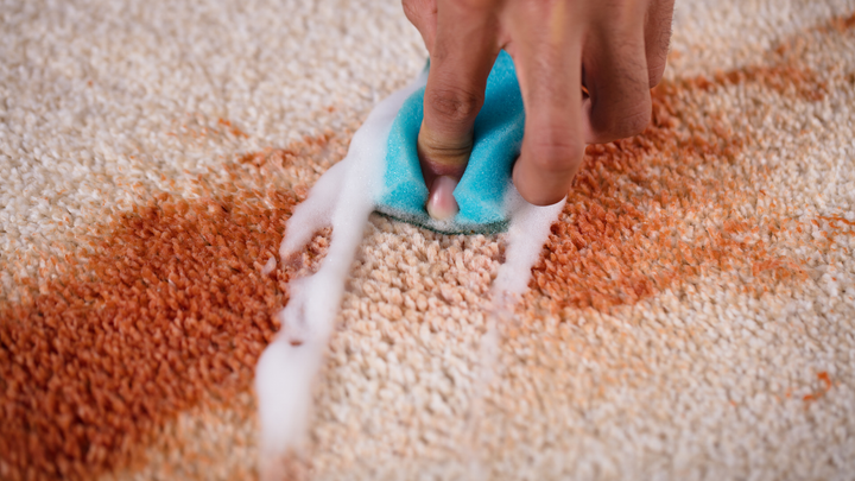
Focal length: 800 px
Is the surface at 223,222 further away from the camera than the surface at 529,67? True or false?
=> true
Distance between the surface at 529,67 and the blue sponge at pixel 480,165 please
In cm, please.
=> 4.7 centimetres
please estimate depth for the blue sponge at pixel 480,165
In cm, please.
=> 28.6 centimetres
